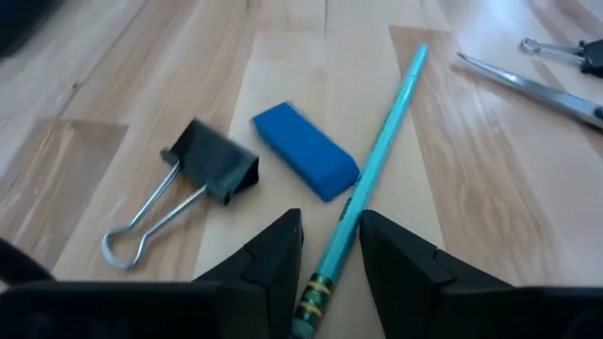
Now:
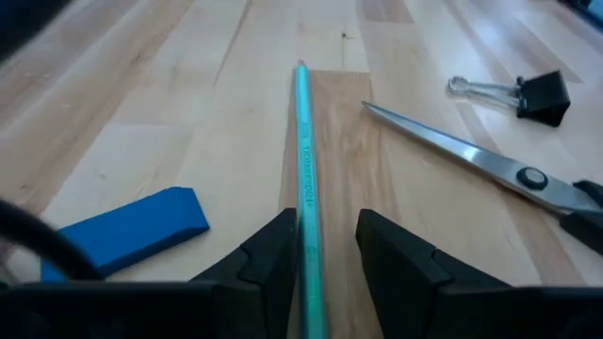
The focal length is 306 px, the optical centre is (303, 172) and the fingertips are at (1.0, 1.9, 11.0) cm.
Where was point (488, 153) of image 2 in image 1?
[566, 95]
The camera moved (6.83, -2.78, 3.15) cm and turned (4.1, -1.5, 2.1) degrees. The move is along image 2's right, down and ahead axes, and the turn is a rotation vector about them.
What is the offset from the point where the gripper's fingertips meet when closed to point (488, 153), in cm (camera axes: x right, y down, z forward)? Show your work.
In image 1: (566, 95)
Lens distortion: small
With the camera's turn undone = (566, 95) rotated by (-4.1, 1.5, -2.1) degrees = (573, 107)
Disparity in x = 573 − 488 = 85 px
Pixels from centre = 573 − 303 = 270 px
Depth = (focal length × move right − pixels from centre × move ahead) / disparity = (306 × 6.83 − 270 × 3.15) / 85 = (2089.98 − 850.5) / 85 = 1239.48 / 85 = 14.6 cm
Right of the camera = (x − centre x) × depth / focal length = (488 − 303) × 14.6 / 306 = 8.8 cm
Down from the camera = (y − centre y) × depth / focal length = (153 − 172) × 14.6 / 306 = -0.9 cm
From the fingertips = (right, down, depth) − fingertips = (8.8, -0.9, 14.6) − (1.0, 1.9, 11.0) = (7.8, -2.8, 3.6) cm
Is that point where the fingertips would close? no
